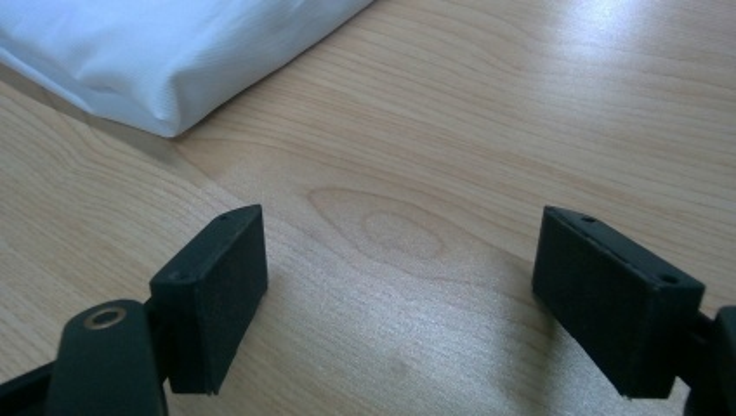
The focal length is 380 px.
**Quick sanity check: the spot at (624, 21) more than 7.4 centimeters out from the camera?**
yes

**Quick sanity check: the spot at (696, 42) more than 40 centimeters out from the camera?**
no

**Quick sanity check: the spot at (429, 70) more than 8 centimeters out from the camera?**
yes

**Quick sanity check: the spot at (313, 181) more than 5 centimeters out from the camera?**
yes

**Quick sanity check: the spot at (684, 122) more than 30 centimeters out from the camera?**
no

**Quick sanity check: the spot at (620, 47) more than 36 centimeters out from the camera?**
no

